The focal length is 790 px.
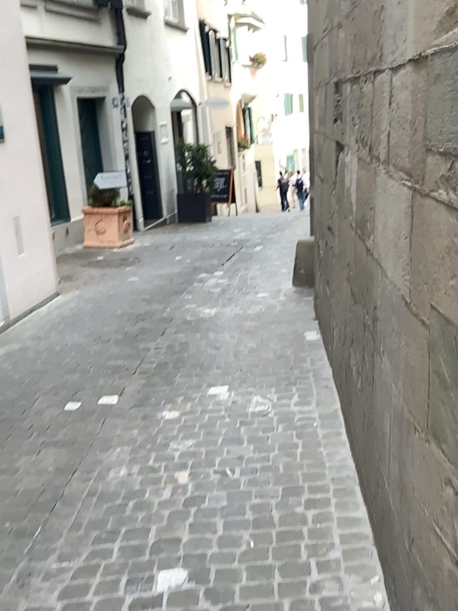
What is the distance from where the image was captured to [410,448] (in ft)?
6.90

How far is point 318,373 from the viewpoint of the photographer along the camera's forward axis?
15.7 ft

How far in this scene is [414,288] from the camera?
199 centimetres

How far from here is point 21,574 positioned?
2.82 meters

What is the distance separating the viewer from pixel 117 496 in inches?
132

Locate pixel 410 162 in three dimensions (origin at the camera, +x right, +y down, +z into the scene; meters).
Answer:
(0.47, -0.37, 2.02)

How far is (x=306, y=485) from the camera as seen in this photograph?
325 cm

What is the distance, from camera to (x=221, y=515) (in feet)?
10.1

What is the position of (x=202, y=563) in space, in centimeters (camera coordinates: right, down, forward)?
(-9, 89, 275)

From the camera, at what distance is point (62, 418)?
4338 millimetres

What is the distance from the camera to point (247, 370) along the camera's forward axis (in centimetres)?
496

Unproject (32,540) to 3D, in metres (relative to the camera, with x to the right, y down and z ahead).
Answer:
(-0.75, 0.90, 3.05)
